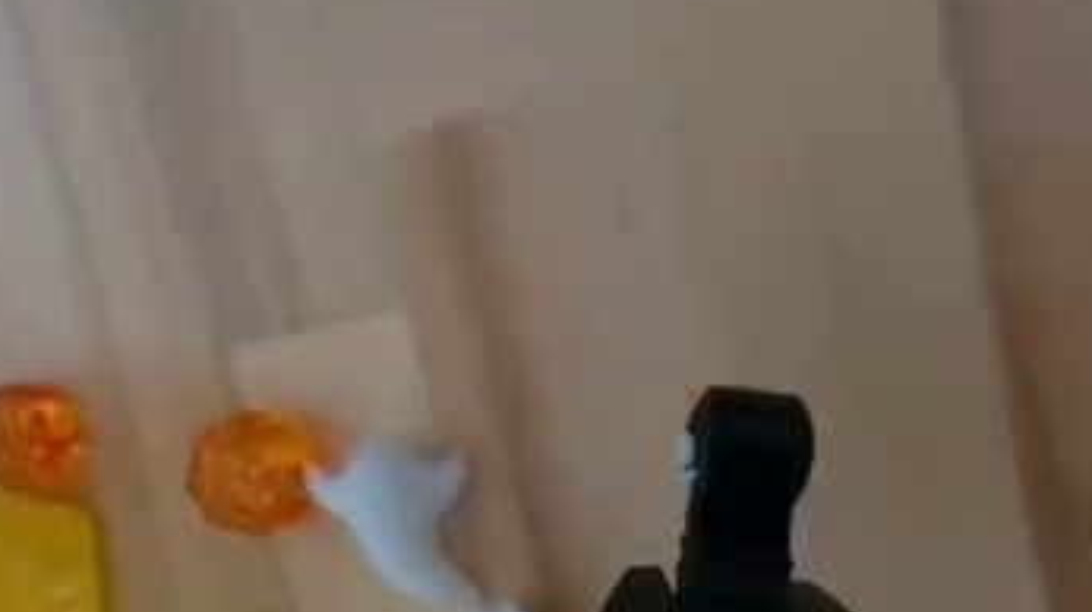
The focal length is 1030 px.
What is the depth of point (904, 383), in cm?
13.9
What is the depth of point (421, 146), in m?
0.160
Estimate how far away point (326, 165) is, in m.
0.168
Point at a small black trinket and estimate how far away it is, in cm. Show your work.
Pixel: (749, 525)
Edges: (680, 567), (790, 568)
Apparent span = √((790 − 680)² + (568 − 567)²) = 110 px
True span ≈ 1.1 cm
Distance from the camera = focal length × true span ÷ apparent span = 1030 × 1.1 ÷ 110 = 10.3 cm
